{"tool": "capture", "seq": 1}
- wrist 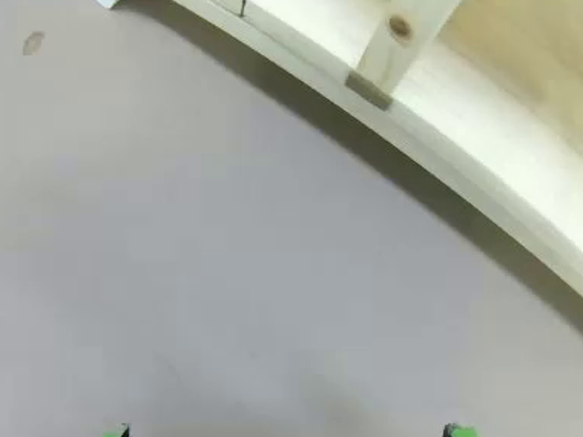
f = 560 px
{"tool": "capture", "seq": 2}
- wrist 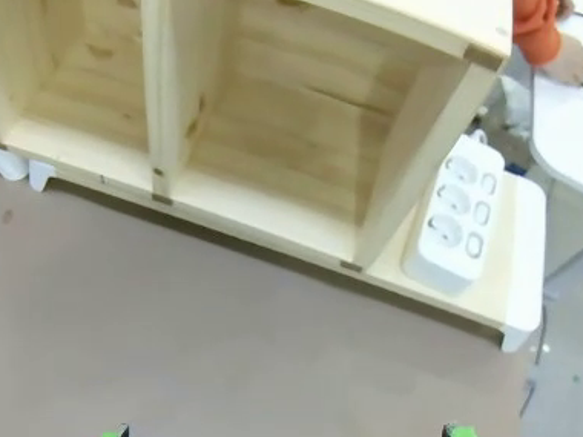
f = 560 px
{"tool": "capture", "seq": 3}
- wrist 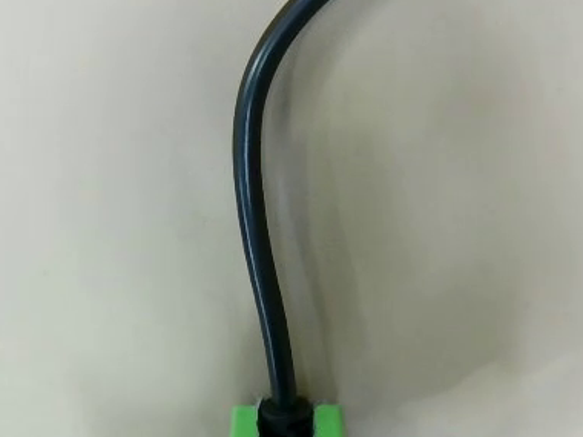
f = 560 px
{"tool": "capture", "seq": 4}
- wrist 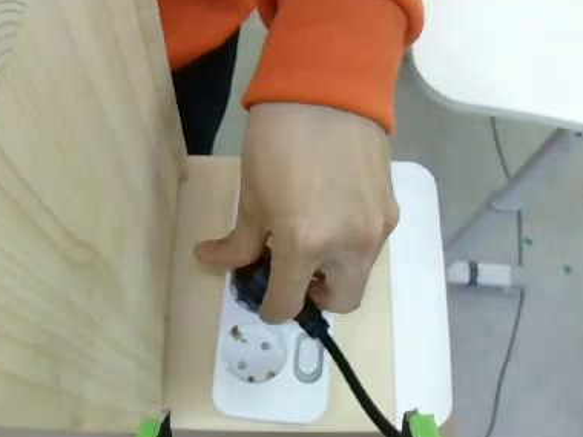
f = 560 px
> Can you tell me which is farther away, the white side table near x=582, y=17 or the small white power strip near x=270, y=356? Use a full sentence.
Looking at the white side table near x=582, y=17 and the small white power strip near x=270, y=356, the one further back is the white side table.
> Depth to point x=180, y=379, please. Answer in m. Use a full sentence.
The distance from the camera to point x=180, y=379 is 0.348 m.
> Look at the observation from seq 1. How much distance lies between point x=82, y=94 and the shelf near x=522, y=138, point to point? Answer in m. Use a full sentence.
Measured in 3D, the distance from point x=82, y=94 to the shelf near x=522, y=138 is 0.211 m.
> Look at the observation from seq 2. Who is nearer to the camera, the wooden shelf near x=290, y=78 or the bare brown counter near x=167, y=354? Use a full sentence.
Comparing how far the wooden shelf near x=290, y=78 and the bare brown counter near x=167, y=354 are from the camera, the nearer is the bare brown counter.
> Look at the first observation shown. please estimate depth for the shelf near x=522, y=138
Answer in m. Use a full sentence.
Relative to the camera, the shelf near x=522, y=138 sits at a depth of 0.220 m.
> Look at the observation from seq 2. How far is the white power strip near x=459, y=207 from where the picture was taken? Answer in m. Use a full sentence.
The white power strip near x=459, y=207 appears at a camera distance of 0.545 m.
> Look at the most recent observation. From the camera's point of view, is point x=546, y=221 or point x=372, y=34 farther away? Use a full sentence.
Checking point x=372, y=34 against point x=546, y=221, the farther from the camera turns out to be point x=546, y=221.
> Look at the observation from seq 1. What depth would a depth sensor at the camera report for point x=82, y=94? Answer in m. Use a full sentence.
The camera sees point x=82, y=94 at a depth of 0.268 m.
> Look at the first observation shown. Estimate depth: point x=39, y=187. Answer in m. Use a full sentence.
Point x=39, y=187 lies at roughly 0.252 m from the camera.
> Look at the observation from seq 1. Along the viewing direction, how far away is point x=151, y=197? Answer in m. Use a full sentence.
The distance between the lens and point x=151, y=197 is 0.259 m.
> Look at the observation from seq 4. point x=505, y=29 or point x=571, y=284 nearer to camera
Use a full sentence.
The nearer to the camera, of point x=505, y=29 and point x=571, y=284, is point x=505, y=29.
